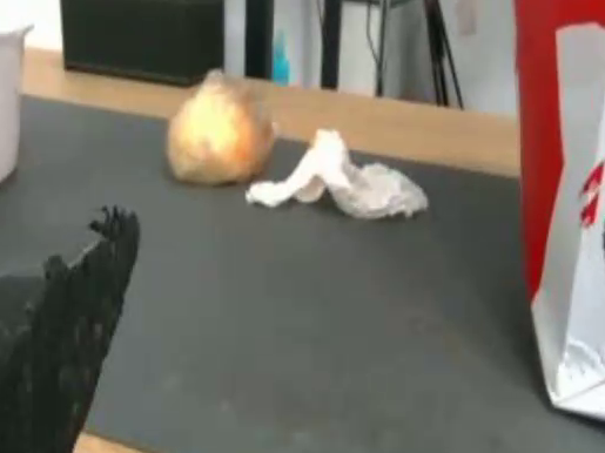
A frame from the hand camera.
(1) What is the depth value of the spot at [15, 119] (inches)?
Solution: Estimated at 18.4 inches.
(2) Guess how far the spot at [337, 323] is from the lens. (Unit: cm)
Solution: Roughly 32.8 centimetres.
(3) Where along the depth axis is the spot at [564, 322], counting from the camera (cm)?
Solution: Roughly 25.5 centimetres from the viewpoint.
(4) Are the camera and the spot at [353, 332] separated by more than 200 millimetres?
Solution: Yes.
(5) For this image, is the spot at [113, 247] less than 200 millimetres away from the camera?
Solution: Yes.
